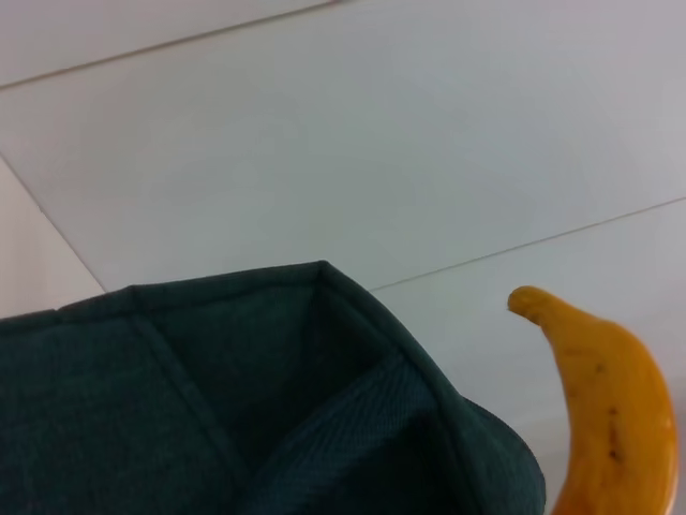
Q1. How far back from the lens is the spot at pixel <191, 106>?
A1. 0.466 m.

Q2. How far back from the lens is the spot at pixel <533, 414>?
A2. 1.176 m.

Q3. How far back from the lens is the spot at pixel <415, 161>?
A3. 0.565 m.

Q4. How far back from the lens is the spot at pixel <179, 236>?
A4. 0.577 m.

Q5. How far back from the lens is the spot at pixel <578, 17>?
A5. 0.483 m.

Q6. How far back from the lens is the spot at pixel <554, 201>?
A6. 0.658 m.

